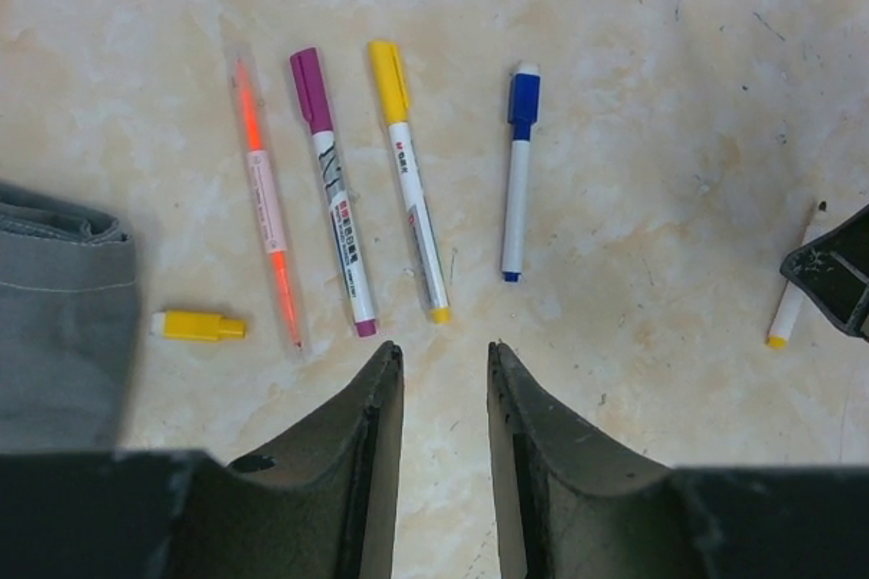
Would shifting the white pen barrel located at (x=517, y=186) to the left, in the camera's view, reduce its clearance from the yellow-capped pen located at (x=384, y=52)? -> Yes
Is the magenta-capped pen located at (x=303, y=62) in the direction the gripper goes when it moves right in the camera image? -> No
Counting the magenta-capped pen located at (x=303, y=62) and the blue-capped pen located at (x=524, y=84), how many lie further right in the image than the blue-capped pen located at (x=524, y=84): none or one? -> None
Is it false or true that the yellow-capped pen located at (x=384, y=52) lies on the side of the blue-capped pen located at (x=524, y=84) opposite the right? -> True
